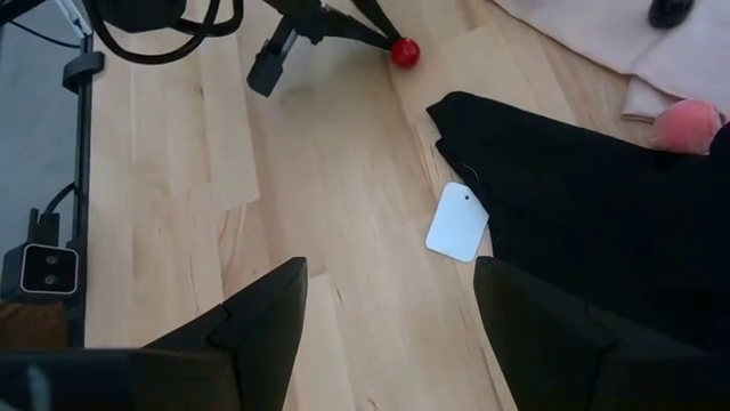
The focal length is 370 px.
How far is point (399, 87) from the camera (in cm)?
31.1
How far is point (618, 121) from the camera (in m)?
0.25
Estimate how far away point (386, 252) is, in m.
0.28
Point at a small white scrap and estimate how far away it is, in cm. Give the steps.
Position in the image: (457, 223)
Edge pixels: (447, 256), (470, 191)
Apparent size = sqrt((470 - 447)^2 + (256 - 191)^2) = 69 px
Actual size ≈ 5.0 cm
Distance from the camera = focal length * actual size / apparent size = 370 * 5.0 / 69 = 26.8 cm
